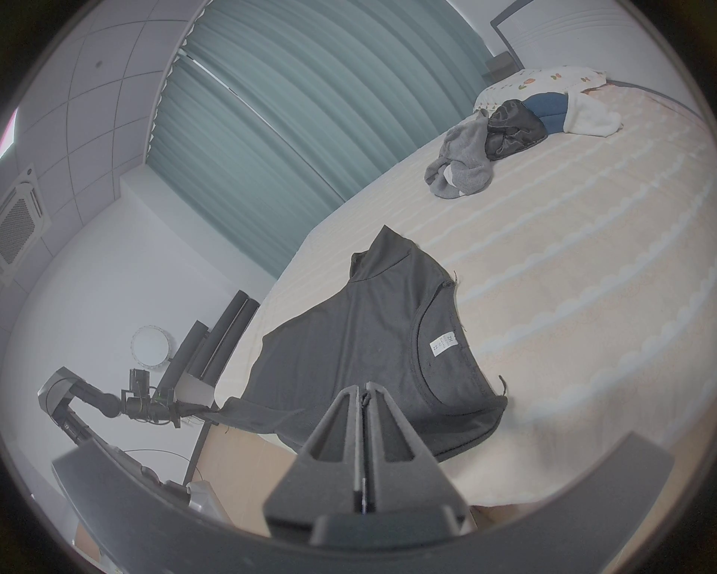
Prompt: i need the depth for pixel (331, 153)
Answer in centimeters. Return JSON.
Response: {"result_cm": 140.9}

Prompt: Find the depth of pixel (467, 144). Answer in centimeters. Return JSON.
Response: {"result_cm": 32.8}

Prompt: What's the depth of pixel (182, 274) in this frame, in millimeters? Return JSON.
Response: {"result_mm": 1805}

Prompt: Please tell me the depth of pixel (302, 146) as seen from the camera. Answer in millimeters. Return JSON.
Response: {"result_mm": 1388}

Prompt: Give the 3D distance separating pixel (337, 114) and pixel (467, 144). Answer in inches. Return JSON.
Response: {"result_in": 54.1}

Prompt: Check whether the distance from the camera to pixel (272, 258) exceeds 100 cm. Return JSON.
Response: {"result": true}

